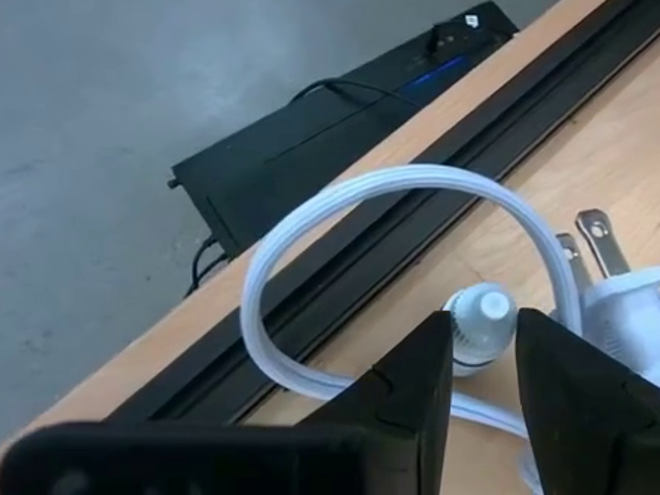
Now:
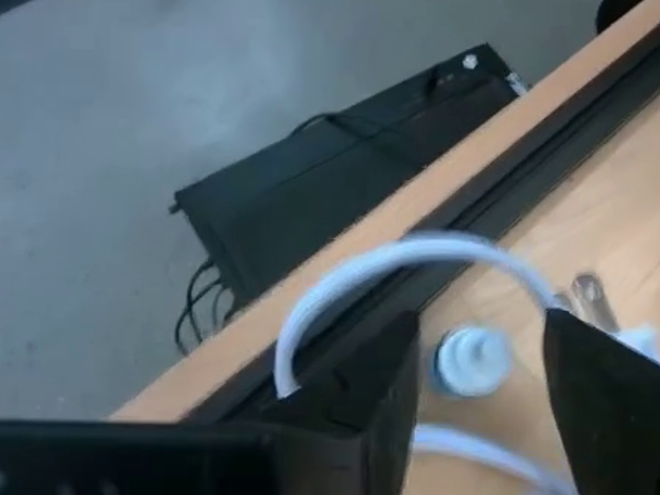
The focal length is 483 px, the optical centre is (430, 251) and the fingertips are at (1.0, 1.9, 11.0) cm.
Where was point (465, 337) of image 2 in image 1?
[463, 295]
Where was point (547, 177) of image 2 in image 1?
[548, 116]
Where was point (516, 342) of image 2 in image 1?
[518, 296]
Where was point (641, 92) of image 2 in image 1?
[652, 24]
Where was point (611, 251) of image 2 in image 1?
[621, 196]
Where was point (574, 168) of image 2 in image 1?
[576, 110]
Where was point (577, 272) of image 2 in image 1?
[583, 210]
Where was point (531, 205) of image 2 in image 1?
[530, 148]
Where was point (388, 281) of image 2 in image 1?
[378, 226]
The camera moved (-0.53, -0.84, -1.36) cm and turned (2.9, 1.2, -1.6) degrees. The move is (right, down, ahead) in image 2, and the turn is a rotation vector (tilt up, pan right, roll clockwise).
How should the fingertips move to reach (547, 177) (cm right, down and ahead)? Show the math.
In image 1: (548, 116)
Lens distortion: small
Corrected for the turn = (548, 116) rotated by (-2.9, -1.2, 1.6) degrees = (539, 146)
Disparity in y = 146 - 177 = -31 px
Pixels from centre = 146 - 251 = -105 px
Depth = (focal length × move down - pixels from centre × move ahead) / disparity = (483 × (-0.84) - (-105) × (-1.36)) / (-31) = (-405.72 - 142.8) / (-31) = -548.52 / (-31) = 17.7 cm
Right of the camera = (x - centre x) × depth / focal length = (547 - 430) × 17.7 / 483 = 4.3 cm
Down from the camera = (y - centre y) × depth / focal length = (177 - 251) × 17.7 / 483 = -2.7 cm
From the fingertips = (right, down, depth) - fingertips = (4.3, -2.7, 17.7) - (1.0, 1.9, 11.0) = (3.3, -4.6, 6.7) cm
Would closing now pinch that exact spot? no
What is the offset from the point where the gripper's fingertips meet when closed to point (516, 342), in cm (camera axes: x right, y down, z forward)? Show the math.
In image 1: (518, 296)
Lens distortion: small
Corrected for the turn = (518, 296) rotated by (-2.9, -1.2, 1.6) degrees = (506, 323)
Disparity in y = 323 - 342 = -19 px
Pixels from centre = 323 - 251 = 72 px
Depth = (focal length × move down - pixels from centre × move ahead) / disparity = (483 × (-0.84) - 72 × (-1.36)) / (-19) = (-405.72 - (-97.92)) / (-19) = -307.8 / (-19) = 16.2 cm
Right of the camera = (x - centre x) × depth / focal length = (516 - 430) × 16.2 / 483 = 2.9 cm
Down from the camera = (y - centre y) × depth / focal length = (342 - 251) × 16.2 / 483 = 3.1 cm
From the fingertips = (right, down, depth) - fingertips = (2.9, 3.1, 16.2) - (1.0, 1.9, 11.0) = (1.9, 1.2, 5.2) cm
Would closing now pinch that exact spot? no
